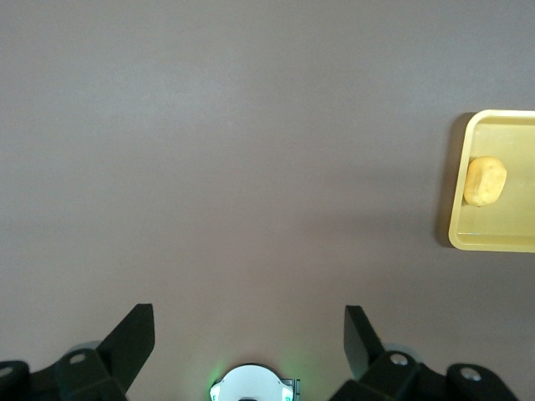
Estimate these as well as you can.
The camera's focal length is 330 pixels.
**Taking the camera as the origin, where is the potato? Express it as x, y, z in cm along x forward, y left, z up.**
(56.9, -38.6, 5.4)

